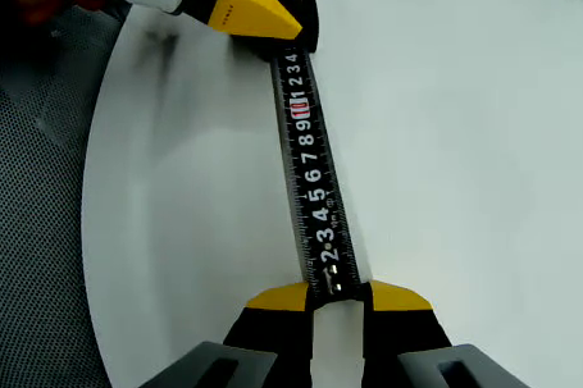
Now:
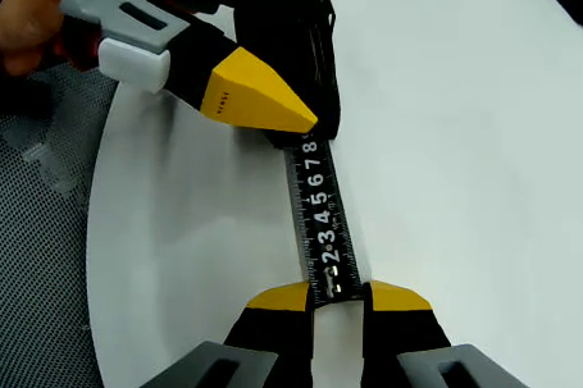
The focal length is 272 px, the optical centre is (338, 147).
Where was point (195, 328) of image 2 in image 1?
[183, 240]
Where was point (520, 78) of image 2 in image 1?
[492, 19]
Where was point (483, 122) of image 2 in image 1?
[454, 50]
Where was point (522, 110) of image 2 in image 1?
[493, 44]
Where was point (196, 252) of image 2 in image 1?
[189, 165]
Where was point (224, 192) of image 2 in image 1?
[217, 109]
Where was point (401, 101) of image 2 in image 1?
[378, 31]
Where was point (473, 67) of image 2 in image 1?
[446, 7]
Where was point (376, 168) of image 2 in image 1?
[354, 82]
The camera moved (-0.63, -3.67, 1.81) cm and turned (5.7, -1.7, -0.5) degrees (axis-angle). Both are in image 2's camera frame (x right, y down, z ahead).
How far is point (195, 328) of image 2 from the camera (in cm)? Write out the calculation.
Match in image 1: (183, 240)
Lens distortion: too large to triangulate
Depth by eye ≈ 11.5 cm
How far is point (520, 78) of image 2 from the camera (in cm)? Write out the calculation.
Match in image 1: (492, 19)
Lens distortion: too large to triangulate
Depth by eye ≈ 18.5 cm
